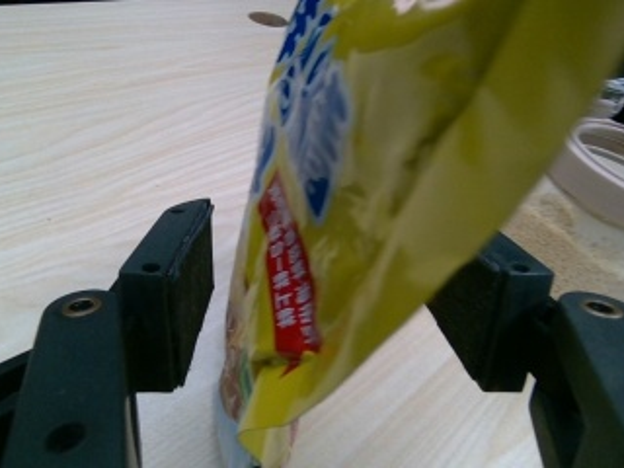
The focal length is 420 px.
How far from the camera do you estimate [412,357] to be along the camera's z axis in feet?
0.708

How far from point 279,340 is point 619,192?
19.2cm

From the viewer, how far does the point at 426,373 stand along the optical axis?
0.211 meters

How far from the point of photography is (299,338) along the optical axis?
0.068m

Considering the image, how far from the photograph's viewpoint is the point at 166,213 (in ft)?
0.313

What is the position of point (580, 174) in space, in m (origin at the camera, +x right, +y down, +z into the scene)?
(0.125, -0.028, 0.205)

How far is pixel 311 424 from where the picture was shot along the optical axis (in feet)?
0.590

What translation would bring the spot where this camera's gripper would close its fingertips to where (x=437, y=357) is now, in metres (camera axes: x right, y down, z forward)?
(0.060, 0.061, 0.108)

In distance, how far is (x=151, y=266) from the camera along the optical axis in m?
0.075

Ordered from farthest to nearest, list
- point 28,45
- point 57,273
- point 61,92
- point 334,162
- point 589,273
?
point 28,45 → point 61,92 → point 589,273 → point 57,273 → point 334,162

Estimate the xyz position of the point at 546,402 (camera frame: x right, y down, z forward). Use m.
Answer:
(0.039, 0.028, 0.073)

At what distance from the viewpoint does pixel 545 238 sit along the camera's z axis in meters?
0.228

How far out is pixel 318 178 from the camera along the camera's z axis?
0.217 ft

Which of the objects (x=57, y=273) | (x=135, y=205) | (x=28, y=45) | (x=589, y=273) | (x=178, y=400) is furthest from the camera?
(x=28, y=45)

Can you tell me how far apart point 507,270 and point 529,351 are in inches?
0.65

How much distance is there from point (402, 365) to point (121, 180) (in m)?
0.196

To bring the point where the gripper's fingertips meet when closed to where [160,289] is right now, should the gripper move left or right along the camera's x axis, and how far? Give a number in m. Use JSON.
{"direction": "left", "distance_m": 0.030}

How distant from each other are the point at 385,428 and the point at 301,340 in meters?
0.141

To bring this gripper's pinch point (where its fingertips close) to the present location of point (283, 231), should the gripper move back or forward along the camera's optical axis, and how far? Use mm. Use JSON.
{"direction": "back", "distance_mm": 30}

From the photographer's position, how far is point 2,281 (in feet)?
0.625

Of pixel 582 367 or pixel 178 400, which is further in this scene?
pixel 178 400

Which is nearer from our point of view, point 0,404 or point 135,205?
point 0,404

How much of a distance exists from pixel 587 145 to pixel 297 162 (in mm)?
238

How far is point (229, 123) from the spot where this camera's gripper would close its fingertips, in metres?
0.247

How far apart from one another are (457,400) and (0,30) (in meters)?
0.456

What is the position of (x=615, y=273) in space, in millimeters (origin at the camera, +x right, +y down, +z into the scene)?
(151, 20, 218)
